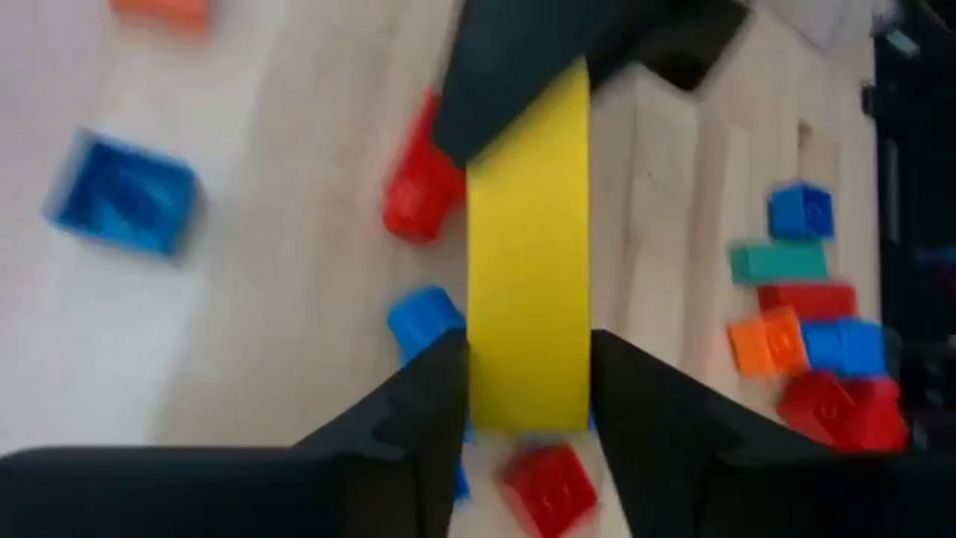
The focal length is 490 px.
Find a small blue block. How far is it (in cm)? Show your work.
Location: (801, 202)
Edges: (798, 183), (802, 239)
Size in the image = sqrt((802 - 798)^2 + (239 - 183)^2) = 56 px
Physical size: about 3.5 cm
Depth = focal length * physical size / size in the image = 490 * 3.5 / 56 = 30.6 cm
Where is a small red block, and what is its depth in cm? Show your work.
Location: (822, 301)
Edges: (807, 283), (807, 320)
Size in the image = 320 - 283 = 37 px
Physical size: about 2.3 cm
Depth = focal length * physical size / size in the image = 490 * 2.3 / 37 = 30.5 cm
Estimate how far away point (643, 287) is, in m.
0.27
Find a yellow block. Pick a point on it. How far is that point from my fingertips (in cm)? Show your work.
Where the fingertips would meet: at (526, 358), depth: about 11.0 cm
Yellow block: at (529, 304), depth: about 9.6 cm
Ahead = object depth - fingertip depth = 9.6 - 11.0 = -1.4 cm
Right of the fingertips: about -0.1 cm
Down from the fingertips: about -1.3 cm
Total distance = sqrt(ahead^2 + right^2 + down^2) = sqrt((-1.4)^2 + (-0.1)^2 + (-1.3)^2) = 1.9 cm
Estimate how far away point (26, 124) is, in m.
0.17
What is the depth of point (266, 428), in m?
0.18
